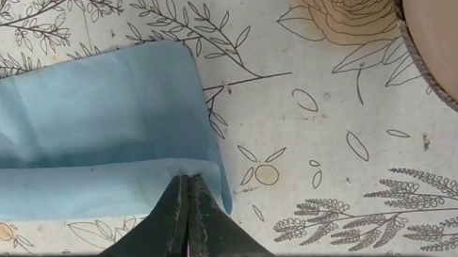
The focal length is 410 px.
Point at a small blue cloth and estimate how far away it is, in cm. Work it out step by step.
Pixel: (77, 133)
Edge pixels: (75, 61), (90, 217)
Size in pixels = sqrt((90 - 75)^2 + (217 - 61)^2) = 157 px
Real size: about 7.0 cm
Distance = focal length * real size / size in pixels = 410 * 7.0 / 157 = 18.3 cm
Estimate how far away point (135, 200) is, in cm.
17.1
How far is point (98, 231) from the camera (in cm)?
19.9
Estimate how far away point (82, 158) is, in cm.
18.3
